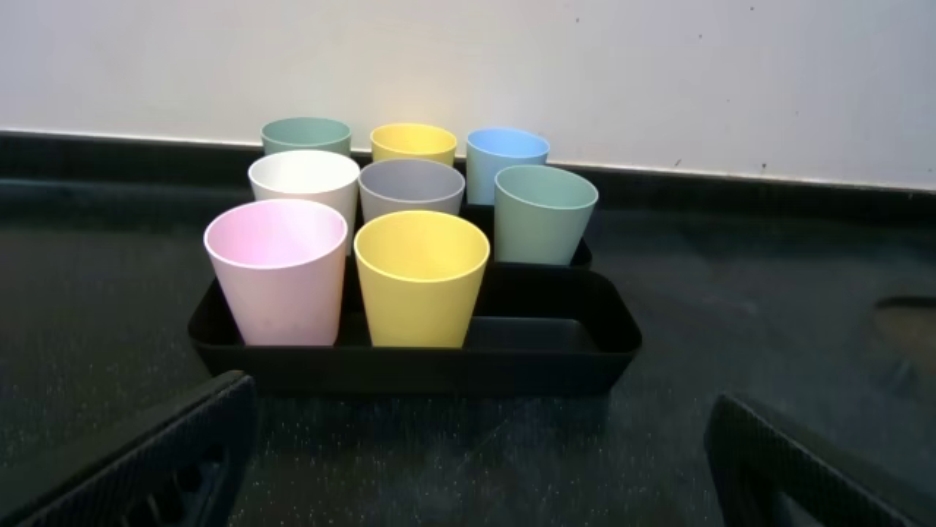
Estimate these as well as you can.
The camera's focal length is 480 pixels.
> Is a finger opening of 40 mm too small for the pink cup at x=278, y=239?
yes
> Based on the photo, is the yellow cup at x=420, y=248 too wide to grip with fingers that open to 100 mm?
no
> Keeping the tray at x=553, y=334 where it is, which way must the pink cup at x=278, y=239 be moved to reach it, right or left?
right
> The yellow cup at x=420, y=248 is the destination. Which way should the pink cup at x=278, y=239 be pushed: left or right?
right
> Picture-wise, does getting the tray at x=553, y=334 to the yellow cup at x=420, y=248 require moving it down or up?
up
